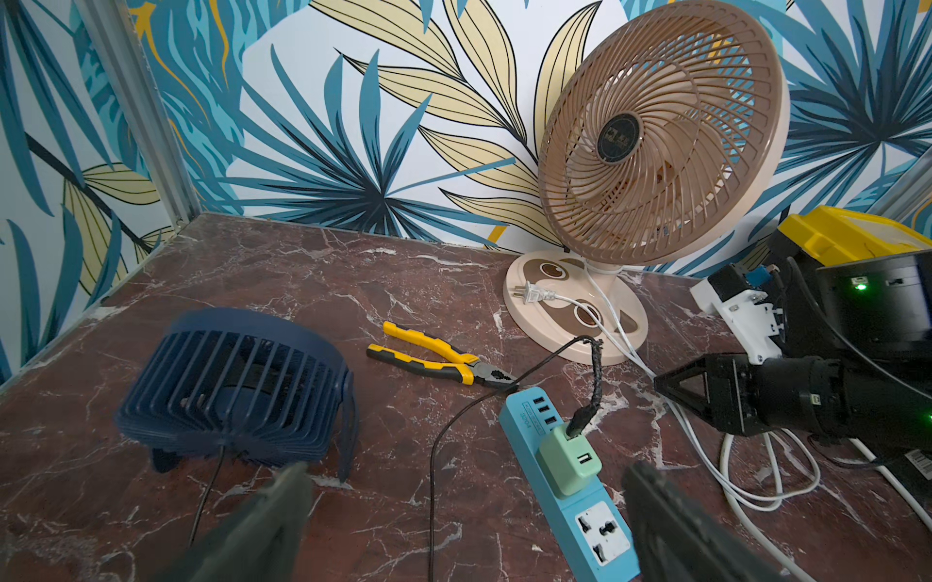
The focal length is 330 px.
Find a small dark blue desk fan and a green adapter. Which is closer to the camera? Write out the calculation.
Small dark blue desk fan: pixel (244, 384), depth ≈ 19.9 cm
Green adapter: pixel (568, 459), depth ≈ 25.6 cm
Compare the depths: 19.9 < 25.6
Closer: small dark blue desk fan
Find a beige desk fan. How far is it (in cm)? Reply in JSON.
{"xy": [668, 124], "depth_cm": 31.7}
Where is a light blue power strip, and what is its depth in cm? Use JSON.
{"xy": [525, 427], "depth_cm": 31.8}
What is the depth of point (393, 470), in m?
0.298
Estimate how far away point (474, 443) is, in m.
0.330
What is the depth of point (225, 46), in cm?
42.1
